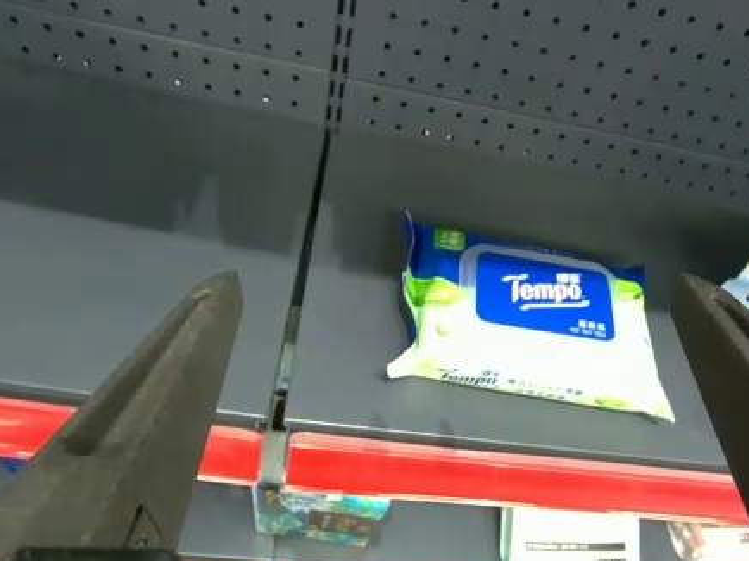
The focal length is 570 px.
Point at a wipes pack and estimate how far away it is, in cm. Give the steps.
Position in the image: (528, 313)
Edge pixels: (405, 297), (647, 335)
Span in the image = sqrt((647 - 405)^2 + (335 - 297)^2) = 245 px
Physical span: about 17.1 cm
Distance from the camera = focal length * physical span / span in the image = 570 * 17.1 / 245 = 39.8 cm
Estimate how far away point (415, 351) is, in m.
0.36
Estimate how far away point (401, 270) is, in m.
0.44
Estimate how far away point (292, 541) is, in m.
0.72
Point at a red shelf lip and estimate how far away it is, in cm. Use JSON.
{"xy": [346, 465], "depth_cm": 35.2}
